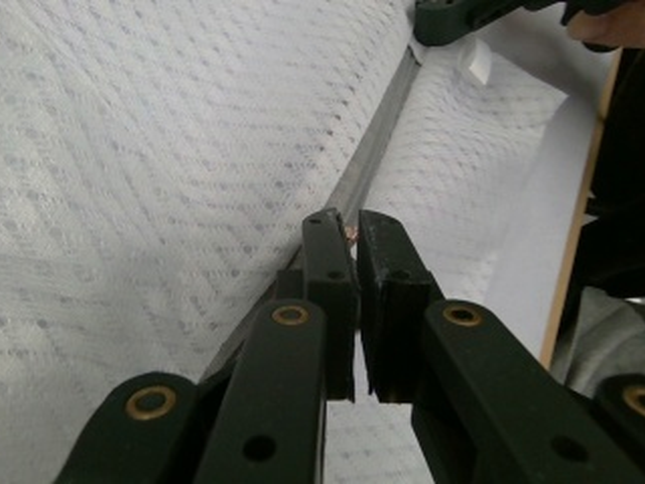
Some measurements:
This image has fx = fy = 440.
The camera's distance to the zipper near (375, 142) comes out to 16.5 centimetres.
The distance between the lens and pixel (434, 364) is 6.9 centimetres.
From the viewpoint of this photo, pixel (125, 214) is 11.2 centimetres away.
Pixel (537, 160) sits 22.4 centimetres from the camera.
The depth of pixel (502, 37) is 23.0 centimetres.
